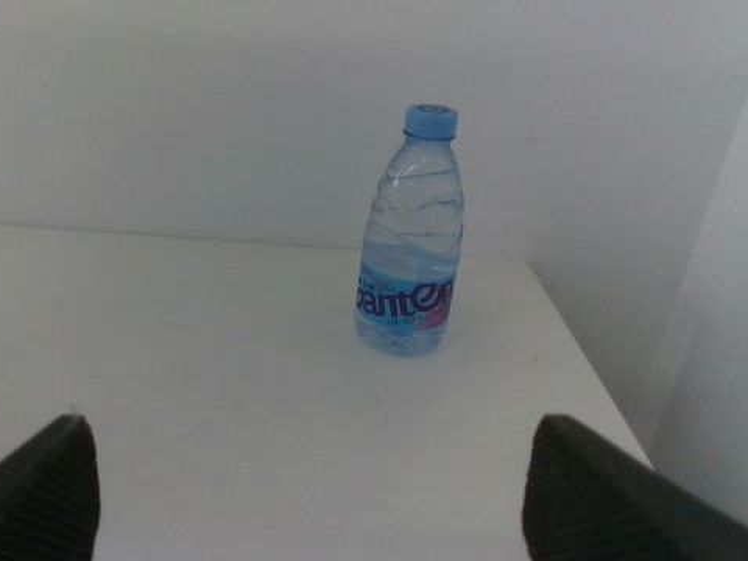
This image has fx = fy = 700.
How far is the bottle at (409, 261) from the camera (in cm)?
46.7
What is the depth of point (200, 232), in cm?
65.9
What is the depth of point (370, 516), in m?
0.361
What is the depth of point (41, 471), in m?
0.095
